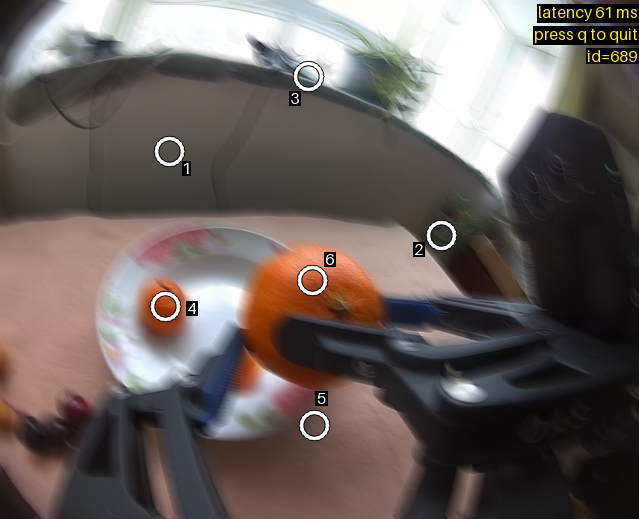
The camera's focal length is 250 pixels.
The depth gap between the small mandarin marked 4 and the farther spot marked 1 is 16.6 centimetres.
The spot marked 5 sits 14.4 centimetres from the camera.
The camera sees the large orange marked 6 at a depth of 10.3 centimetres.
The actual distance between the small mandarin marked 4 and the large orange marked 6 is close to 10.4 centimetres.
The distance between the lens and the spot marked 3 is 51.4 centimetres.
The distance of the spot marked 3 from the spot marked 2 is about 64.5 centimetres.
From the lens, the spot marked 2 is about 75.2 centimetres away.
